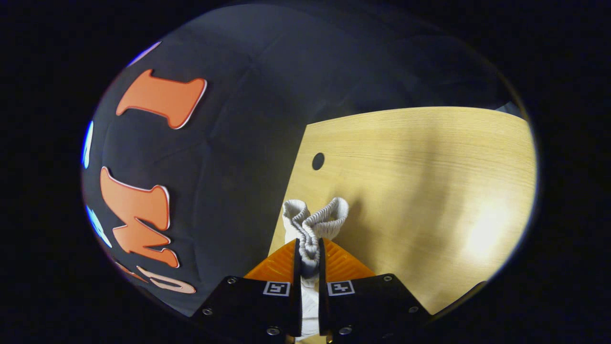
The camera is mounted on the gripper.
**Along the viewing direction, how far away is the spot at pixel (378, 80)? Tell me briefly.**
The camera sees the spot at pixel (378, 80) at a depth of 343 mm.

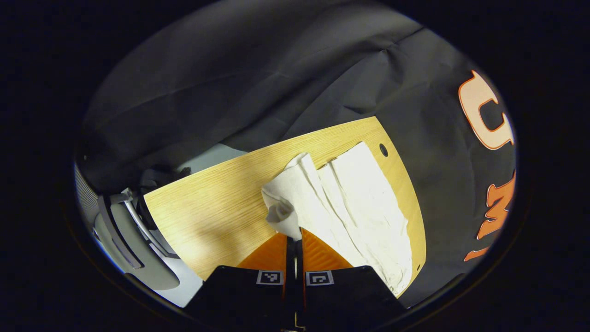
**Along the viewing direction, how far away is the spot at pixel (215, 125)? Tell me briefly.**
The camera sees the spot at pixel (215, 125) at a depth of 544 mm.

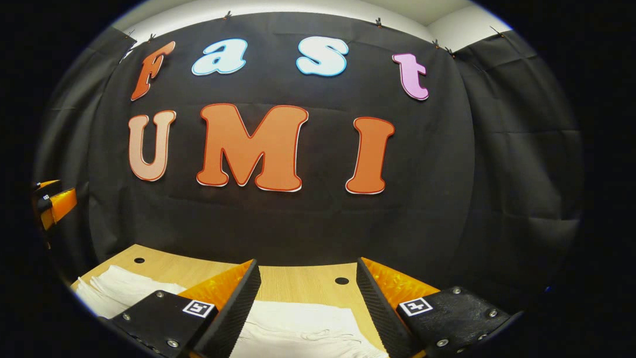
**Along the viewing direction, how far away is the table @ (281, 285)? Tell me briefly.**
The camera sees the table @ (281, 285) at a depth of 542 mm.

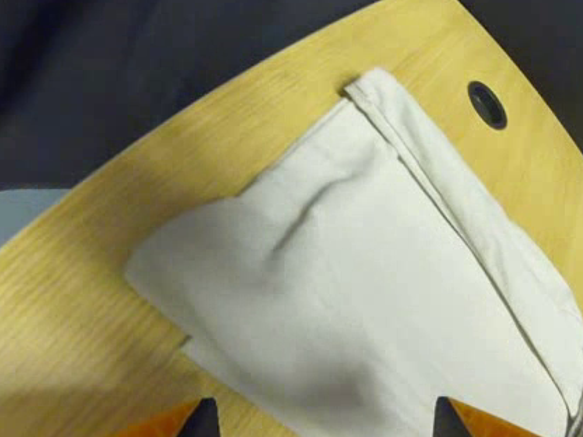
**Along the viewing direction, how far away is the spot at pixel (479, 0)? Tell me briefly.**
The camera sees the spot at pixel (479, 0) at a depth of 467 mm.

